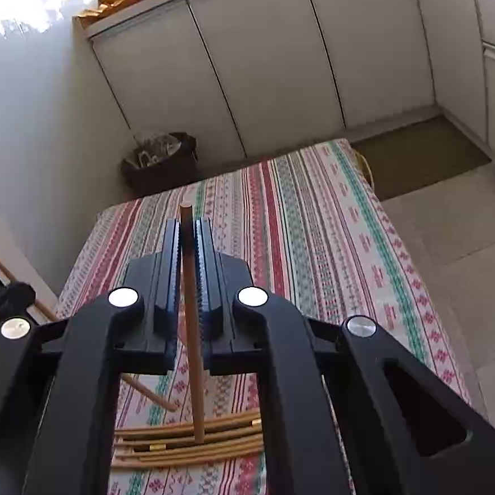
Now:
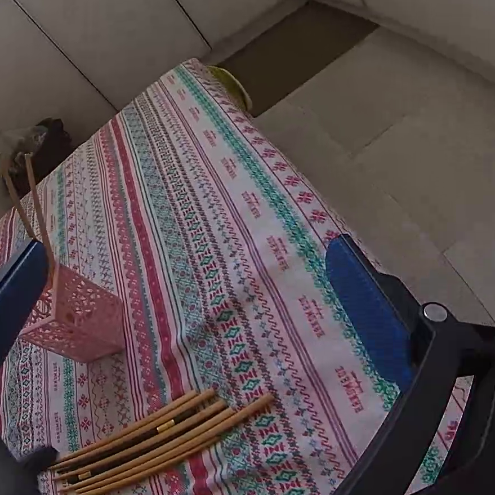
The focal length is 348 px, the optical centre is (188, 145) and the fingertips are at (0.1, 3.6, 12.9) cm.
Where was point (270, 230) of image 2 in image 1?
[386, 299]
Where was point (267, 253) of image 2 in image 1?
[381, 315]
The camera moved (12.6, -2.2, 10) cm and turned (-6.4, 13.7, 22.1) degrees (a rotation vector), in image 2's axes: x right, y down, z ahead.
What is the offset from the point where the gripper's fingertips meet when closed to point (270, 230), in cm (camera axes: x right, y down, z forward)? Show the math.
Match in image 1: (386, 299)
Lens distortion: too large to triangulate
Estimated depth ≈ 32.1 cm
Right of the camera ≈ 7.8 cm
Down from the camera ≈ 8.2 cm
Offset = (right, down, depth) − fingertips = (7.8, 8.2, 32.1) − (0.1, 3.6, 12.9) = (7.7, 4.6, 19.2) cm
If I closed now, would that point be between the fingertips? no
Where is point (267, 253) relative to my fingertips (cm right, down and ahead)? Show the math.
Match in image 1: (381, 315)
Lens distortion: too large to triangulate
Estimated depth ≈ 30.1 cm
Right of the camera ≈ 7.2 cm
Down from the camera ≈ 9.9 cm
Offset = (right, down, depth) − fingertips = (7.2, 9.9, 30.1) − (0.1, 3.6, 12.9) = (7.1, 6.3, 17.2) cm
If I closed now, would that point be between the fingertips? no
